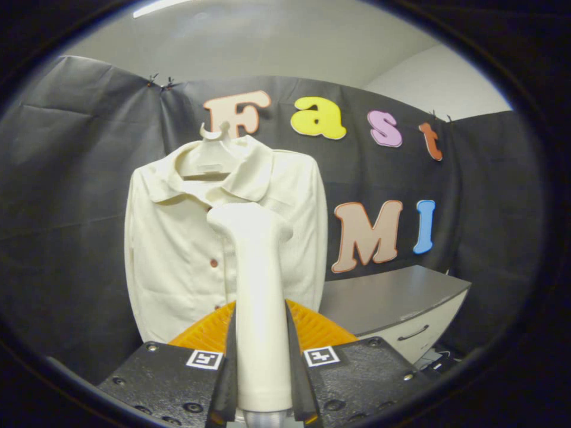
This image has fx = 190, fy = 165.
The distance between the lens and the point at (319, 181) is 369 millimetres.
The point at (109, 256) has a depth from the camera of 356 millimetres.
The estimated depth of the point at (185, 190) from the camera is 289 millimetres.
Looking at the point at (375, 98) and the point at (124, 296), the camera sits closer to the point at (124, 296).
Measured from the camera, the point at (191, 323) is 283 millimetres away.
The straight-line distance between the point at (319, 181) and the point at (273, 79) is 694 millimetres.
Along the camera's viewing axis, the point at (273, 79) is 671 millimetres out.
